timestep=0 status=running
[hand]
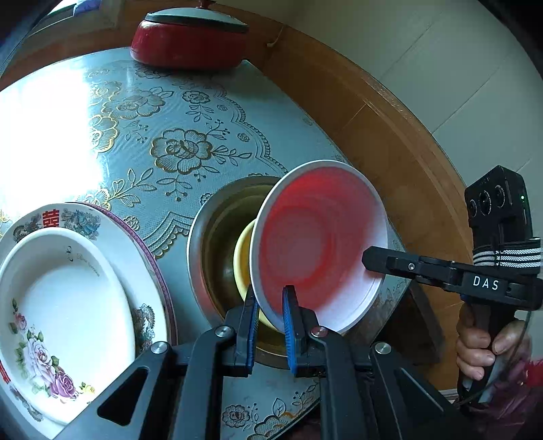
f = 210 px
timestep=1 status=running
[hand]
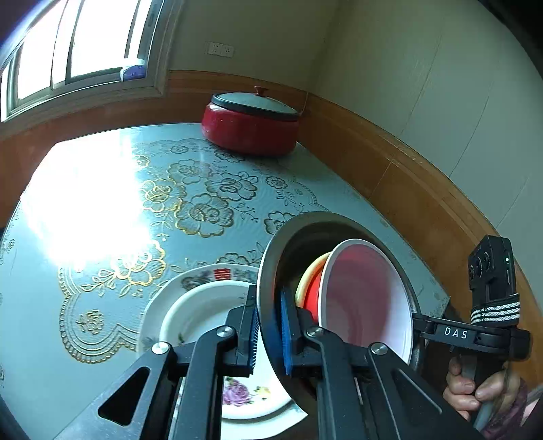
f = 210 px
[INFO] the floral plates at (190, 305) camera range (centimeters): 21.5
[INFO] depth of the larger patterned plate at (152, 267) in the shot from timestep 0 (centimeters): 13.5
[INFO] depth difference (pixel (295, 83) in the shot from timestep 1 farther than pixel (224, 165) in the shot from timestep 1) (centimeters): 77.7
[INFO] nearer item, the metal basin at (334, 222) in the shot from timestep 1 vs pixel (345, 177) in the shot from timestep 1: metal basin at (334, 222) in the shot from timestep 1
